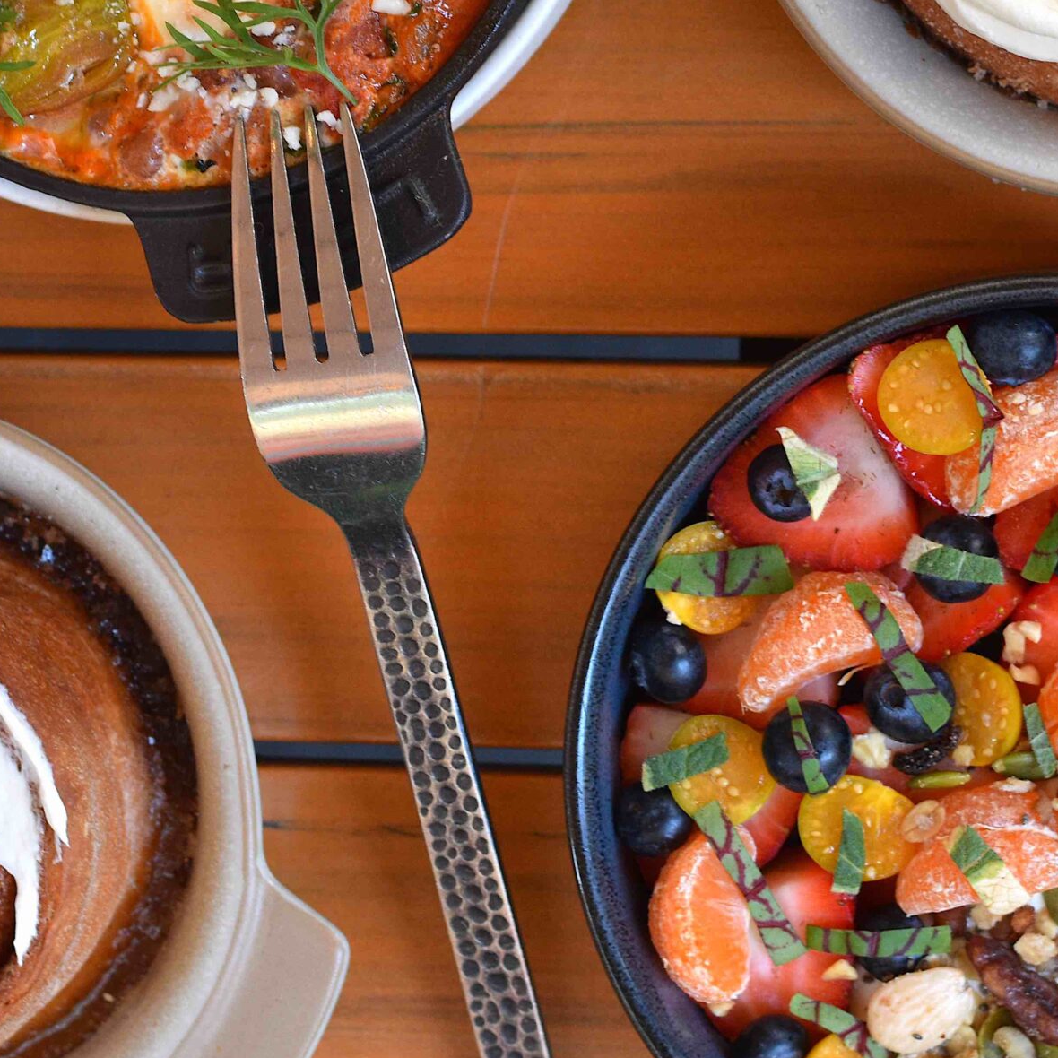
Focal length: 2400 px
**Please estimate how far the spot at pixel (975, 332) lies from the sliced strawberry at (853, 501). Roughly is fine. Reply in plain English.**
The distance from the spot at pixel (975, 332) to the sliced strawberry at (853, 501) is 3 cm.

**is the sliced strawberry at (853, 501) further away than 20 cm from cam
(Y/N)**
Y

**The spot at pixel (173, 692) to the spot at pixel (654, 125), how far? Roughly is fine. Reply in plain English.**
The straight-line distance between the spot at pixel (173, 692) and the spot at pixel (654, 125) is 12 cm.

**Given 75 cm, is the spot at pixel (173, 692) nearer the camera than that? (Y/N)**
Y

**please estimate depth for the spot at pixel (975, 332)
Roughly is fine. Reply in plain English.**
Relative to the camera, the spot at pixel (975, 332) sits at a depth of 36 cm.

**Report the depth value at the spot at pixel (654, 125). Roughly is fine. Reply in plain English.**
As far as I can tell, the spot at pixel (654, 125) is 39 cm from the camera.

